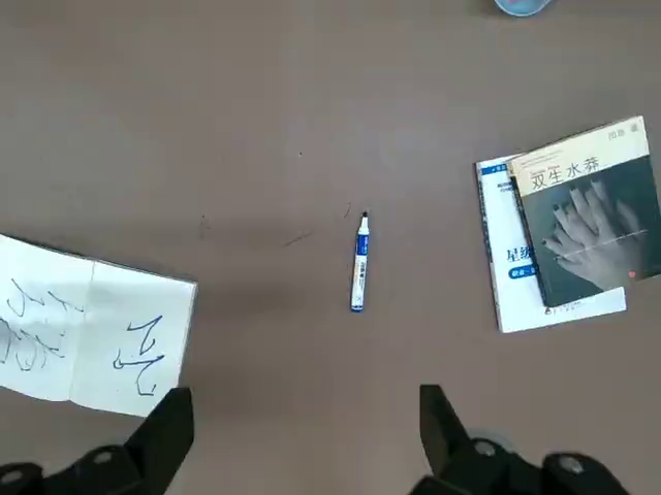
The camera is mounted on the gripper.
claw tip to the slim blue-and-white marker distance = 39 cm.
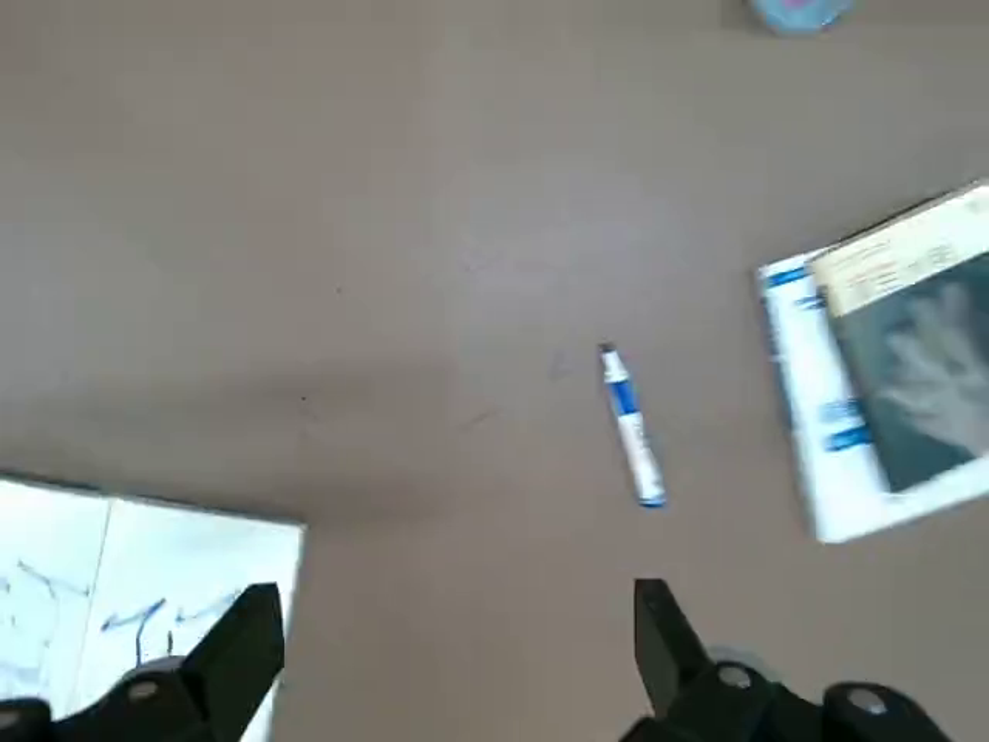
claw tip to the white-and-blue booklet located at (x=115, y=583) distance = 41 cm.
